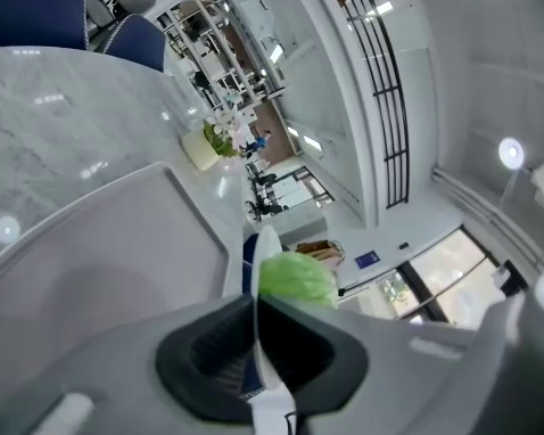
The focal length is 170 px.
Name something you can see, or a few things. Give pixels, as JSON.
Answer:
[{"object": "vegetable", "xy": [297, 276]}, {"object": "tray", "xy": [84, 273]}]

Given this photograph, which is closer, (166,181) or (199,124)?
(166,181)

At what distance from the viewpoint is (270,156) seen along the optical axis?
5752 millimetres

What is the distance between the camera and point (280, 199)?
224.04 inches

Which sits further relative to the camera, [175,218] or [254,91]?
[254,91]

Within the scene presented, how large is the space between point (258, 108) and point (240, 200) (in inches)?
209.56

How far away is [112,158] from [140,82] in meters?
0.34

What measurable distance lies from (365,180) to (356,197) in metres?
0.88

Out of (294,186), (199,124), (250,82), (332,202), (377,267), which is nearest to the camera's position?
(199,124)

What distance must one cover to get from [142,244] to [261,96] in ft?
8.70

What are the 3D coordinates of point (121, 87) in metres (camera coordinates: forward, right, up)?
(0.241, -0.335, 0.301)

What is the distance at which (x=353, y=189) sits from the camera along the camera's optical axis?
4.01 m

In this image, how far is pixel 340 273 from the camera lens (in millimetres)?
3420

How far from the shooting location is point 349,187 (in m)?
4.17

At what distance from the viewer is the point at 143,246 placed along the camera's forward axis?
0.652ft

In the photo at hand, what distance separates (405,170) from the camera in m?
3.37

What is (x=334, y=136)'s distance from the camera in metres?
3.53

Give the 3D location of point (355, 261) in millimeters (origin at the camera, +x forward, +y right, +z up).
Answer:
(3487, 1784, -929)
